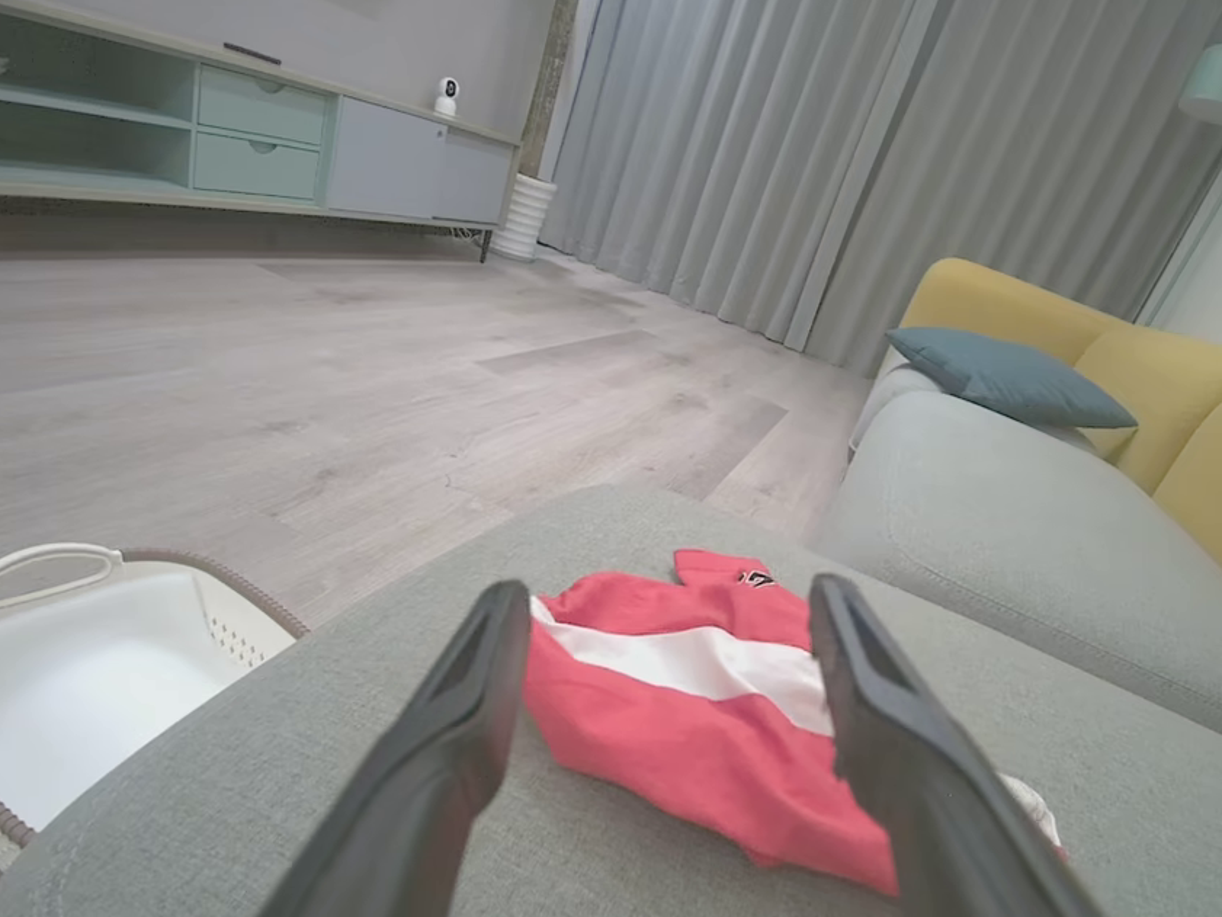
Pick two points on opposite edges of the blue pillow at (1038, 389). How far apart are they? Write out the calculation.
Physical size ≈ 63.9 cm
Edges: (890, 333), (1133, 425)
Size in pixels = sqrt((1133 - 890)^2 + (425 - 333)^2) = 260 px
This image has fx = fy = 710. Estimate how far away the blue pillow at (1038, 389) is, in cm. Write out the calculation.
Depth = focal length * physical size / size in pixels = 710 * 63.9 / 260 = 174.5 cm
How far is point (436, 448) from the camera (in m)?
1.341
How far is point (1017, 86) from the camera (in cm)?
315.0
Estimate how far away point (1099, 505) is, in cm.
106.0
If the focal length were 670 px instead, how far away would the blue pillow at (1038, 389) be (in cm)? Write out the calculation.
Depth = focal length * physical size / size in pixels = 670 * 63.9 / 260 = 164.7 cm
